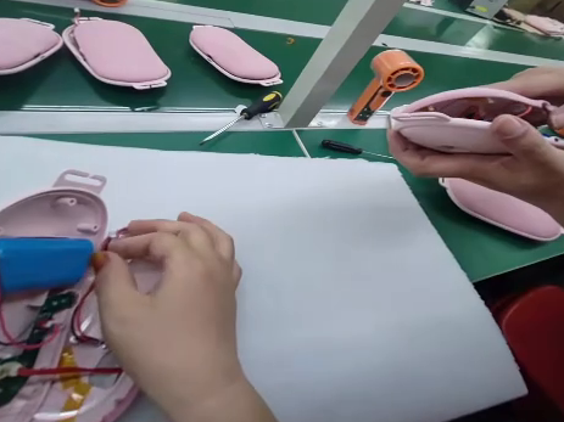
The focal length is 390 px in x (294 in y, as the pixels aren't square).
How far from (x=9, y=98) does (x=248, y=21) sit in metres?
0.432

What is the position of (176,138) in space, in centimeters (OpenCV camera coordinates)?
(-12.3, -11.0, 44.3)

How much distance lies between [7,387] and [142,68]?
0.409 m

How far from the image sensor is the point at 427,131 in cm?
26.1

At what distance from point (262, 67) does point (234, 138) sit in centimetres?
17.8

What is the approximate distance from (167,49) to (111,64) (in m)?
0.150

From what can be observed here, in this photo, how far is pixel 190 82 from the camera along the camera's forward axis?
0.540 metres

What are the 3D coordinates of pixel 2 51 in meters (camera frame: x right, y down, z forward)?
(-0.309, -0.229, 0.397)

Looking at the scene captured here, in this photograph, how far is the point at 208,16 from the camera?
628 millimetres

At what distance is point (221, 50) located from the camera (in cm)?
53.4

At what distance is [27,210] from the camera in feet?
0.771

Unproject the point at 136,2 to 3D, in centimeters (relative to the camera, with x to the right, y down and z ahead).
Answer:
(-26.7, -48.7, 60.6)

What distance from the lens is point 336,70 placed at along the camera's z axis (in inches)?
16.04

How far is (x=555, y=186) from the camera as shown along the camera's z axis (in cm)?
23.9

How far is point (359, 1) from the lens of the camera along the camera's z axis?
32.3 centimetres

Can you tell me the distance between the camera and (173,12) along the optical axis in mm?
607

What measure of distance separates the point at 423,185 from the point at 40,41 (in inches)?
21.52
